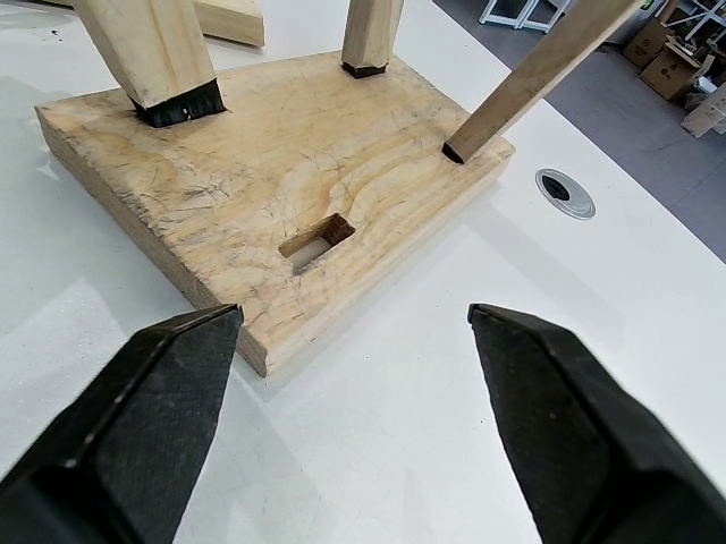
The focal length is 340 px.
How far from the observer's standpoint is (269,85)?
0.200m

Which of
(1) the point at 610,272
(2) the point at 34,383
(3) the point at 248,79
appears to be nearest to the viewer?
(2) the point at 34,383

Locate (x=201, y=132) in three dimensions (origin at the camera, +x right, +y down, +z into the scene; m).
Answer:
(-0.074, -0.076, 0.163)

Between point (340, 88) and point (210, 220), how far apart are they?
14.1cm

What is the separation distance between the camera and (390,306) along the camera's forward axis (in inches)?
6.72

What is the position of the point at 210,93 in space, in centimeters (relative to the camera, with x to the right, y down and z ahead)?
(-7.1, -9.6, 16.5)

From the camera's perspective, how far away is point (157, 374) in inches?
2.47

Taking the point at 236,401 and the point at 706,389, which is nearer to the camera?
the point at 236,401

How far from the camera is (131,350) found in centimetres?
6.6

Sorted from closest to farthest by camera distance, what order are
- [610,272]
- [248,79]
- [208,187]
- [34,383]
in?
[34,383] → [208,187] → [248,79] → [610,272]

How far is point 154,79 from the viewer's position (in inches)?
5.64

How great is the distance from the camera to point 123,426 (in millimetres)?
54

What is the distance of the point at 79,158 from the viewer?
0.139m

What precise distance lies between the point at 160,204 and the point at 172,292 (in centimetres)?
3.5

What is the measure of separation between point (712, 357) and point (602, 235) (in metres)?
0.110

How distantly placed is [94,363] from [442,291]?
0.509ft

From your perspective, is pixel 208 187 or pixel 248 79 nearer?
pixel 208 187

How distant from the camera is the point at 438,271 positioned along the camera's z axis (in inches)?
7.63

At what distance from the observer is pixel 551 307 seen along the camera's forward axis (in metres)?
0.209

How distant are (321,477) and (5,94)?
0.236 meters

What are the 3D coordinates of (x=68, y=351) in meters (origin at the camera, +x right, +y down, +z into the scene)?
(-0.101, 0.020, 0.120)

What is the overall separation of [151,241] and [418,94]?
20.9 cm

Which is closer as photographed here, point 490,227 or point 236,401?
point 236,401
